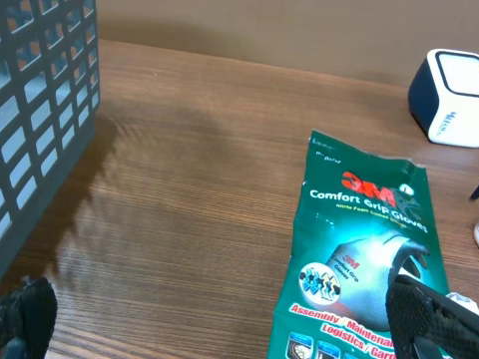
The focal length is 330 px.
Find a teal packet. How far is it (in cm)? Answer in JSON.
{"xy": [365, 234], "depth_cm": 27.6}
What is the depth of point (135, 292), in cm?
24.6
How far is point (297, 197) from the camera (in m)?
0.34
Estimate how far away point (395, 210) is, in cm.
30.8
